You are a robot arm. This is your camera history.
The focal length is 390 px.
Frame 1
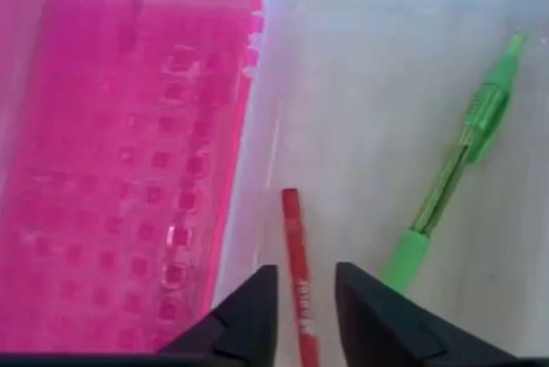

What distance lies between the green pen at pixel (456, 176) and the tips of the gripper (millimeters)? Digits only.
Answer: 93
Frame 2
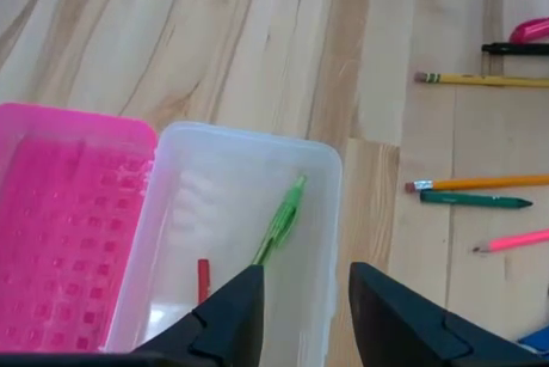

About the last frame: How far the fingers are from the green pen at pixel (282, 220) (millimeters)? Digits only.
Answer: 177
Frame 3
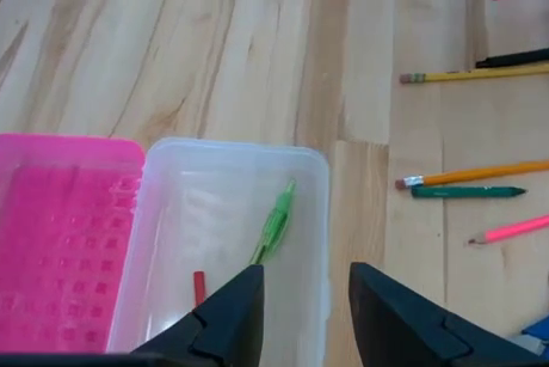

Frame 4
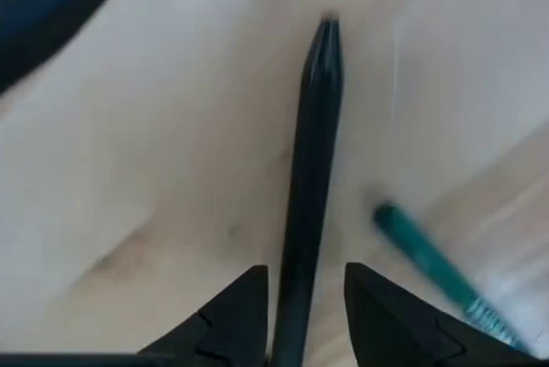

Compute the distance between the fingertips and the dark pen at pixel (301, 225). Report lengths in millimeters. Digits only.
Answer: 18
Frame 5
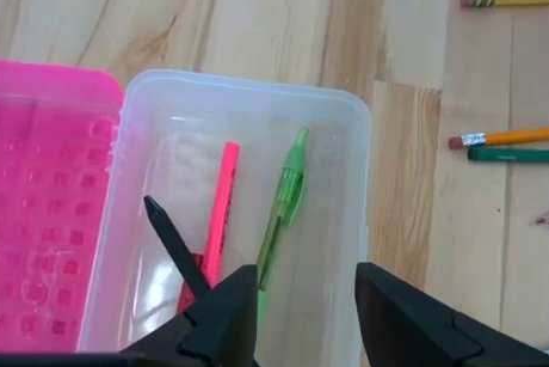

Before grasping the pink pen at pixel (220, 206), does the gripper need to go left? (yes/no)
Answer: yes
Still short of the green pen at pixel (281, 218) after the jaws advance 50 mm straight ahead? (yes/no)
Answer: yes
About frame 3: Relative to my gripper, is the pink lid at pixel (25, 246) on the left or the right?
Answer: left
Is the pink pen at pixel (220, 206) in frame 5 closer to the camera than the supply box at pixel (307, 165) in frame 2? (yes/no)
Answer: yes
